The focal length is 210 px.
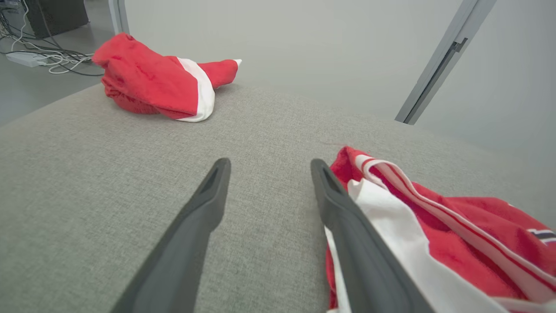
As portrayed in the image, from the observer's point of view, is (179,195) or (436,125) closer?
(179,195)

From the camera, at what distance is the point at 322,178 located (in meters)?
0.089

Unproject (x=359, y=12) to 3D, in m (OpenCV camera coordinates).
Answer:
(0.210, -0.355, 0.540)

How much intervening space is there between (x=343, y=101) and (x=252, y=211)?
58.6 cm

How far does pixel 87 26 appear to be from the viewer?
4.943 ft

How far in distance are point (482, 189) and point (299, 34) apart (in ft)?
1.814

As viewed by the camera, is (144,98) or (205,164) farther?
(144,98)

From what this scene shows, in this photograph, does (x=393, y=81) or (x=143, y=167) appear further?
(x=393, y=81)

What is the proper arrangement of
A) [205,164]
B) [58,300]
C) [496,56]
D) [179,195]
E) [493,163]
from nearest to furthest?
[58,300]
[179,195]
[205,164]
[493,163]
[496,56]

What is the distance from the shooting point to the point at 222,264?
0.150m

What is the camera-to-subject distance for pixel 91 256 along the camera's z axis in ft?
0.461

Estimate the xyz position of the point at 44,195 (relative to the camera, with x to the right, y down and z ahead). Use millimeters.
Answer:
(-193, 37, 166)

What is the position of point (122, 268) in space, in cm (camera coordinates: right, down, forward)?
(-10.4, 7.9, 13.8)

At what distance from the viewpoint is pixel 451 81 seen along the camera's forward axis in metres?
0.576

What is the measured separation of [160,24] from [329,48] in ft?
1.832

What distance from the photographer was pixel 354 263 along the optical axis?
0.060 meters

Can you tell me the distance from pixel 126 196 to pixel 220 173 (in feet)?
0.450

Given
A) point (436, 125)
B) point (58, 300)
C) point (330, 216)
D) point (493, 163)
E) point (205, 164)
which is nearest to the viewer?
point (330, 216)

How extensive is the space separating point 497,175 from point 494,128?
0.473 meters

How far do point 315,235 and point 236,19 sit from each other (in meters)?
0.663

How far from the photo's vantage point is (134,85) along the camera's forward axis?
0.757ft

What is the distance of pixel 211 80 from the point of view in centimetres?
31.5

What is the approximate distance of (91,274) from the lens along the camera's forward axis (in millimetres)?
133
